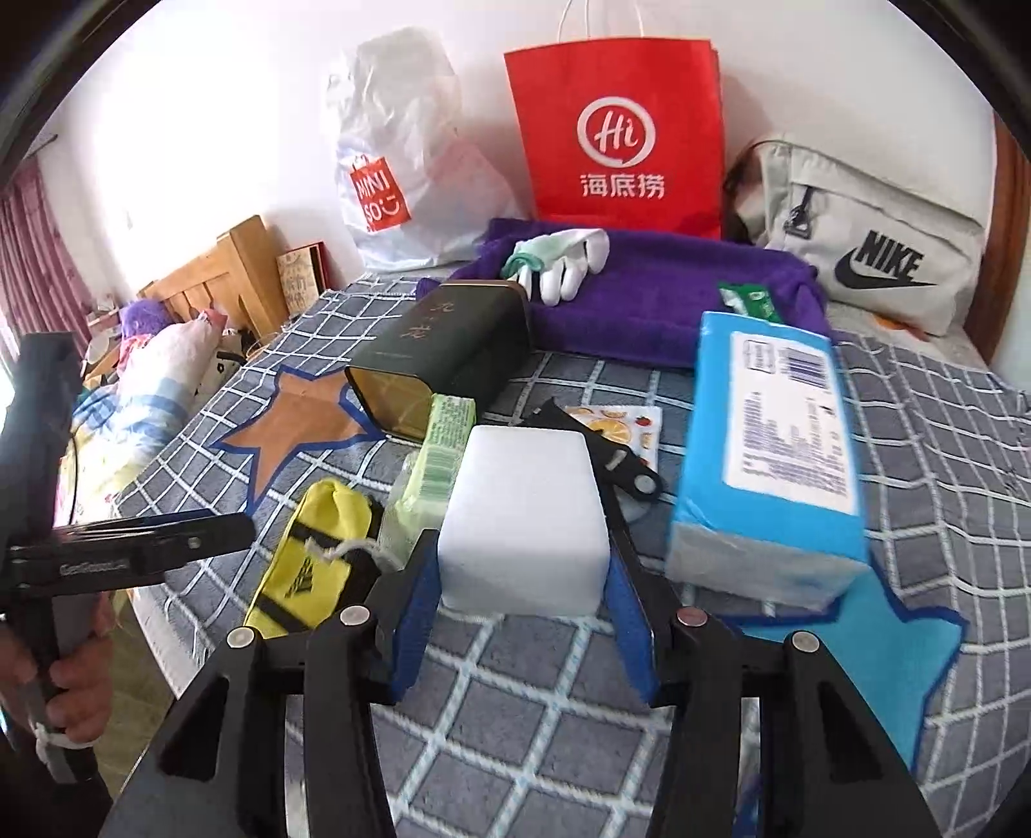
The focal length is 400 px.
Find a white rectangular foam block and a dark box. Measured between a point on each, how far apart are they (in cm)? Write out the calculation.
White rectangular foam block: pixel (524, 534), depth ≈ 11.0 cm
Dark box: pixel (463, 338), depth ≈ 23.6 cm
Offset in the image plane ≈ 9.5 cm
Depth offset = 23.6 - 11.0 = 12.6 cm
Straight-line distance = √(offset in the image plane² + depth offset²) = √(9.5² + 12.6²) = 15.8 cm
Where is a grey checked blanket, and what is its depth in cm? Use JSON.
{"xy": [520, 731], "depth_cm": 13.5}
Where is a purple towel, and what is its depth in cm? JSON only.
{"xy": [635, 295], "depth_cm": 35.0}
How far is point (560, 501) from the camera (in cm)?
12.2
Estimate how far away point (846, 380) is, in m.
0.241
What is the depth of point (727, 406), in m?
0.167
